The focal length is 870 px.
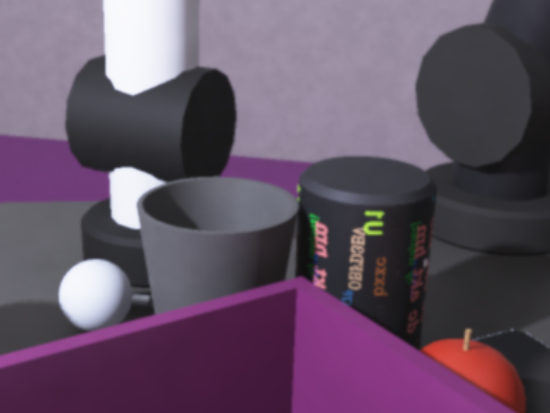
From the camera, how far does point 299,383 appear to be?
1.402 ft

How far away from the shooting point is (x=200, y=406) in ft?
1.323

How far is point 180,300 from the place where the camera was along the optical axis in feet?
1.442

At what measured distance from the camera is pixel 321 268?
45.6cm

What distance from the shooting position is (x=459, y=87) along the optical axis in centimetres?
63.6

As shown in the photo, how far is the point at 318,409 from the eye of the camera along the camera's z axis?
417mm

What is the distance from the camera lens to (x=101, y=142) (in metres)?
0.563

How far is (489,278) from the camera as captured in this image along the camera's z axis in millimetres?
608

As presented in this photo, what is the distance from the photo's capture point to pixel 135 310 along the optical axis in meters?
0.548
